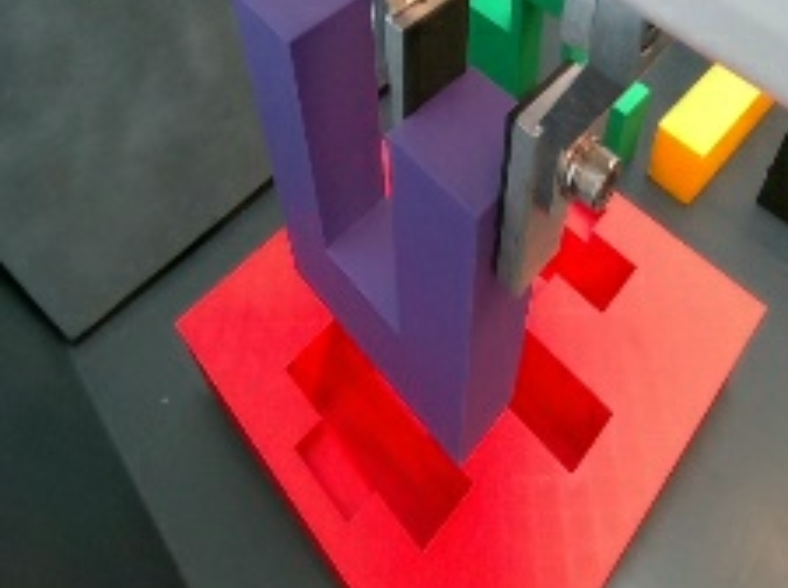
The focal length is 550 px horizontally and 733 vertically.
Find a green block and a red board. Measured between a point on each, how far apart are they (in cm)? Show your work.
Green block: at (628, 117), depth ≈ 38.7 cm
Red board: at (478, 579), depth ≈ 23.5 cm
Gap in the image plane ≈ 22.5 cm
Depth gap = 38.7 − 23.5 = 15.2 cm
Straight-line distance = √(gap in the image plane² + depth gap²) = √(22.5² + 15.2²) = 27.2 cm
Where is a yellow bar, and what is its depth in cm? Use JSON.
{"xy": [691, 141], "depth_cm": 37.8}
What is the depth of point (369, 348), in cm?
21.5
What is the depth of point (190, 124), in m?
0.392
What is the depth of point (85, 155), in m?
0.360
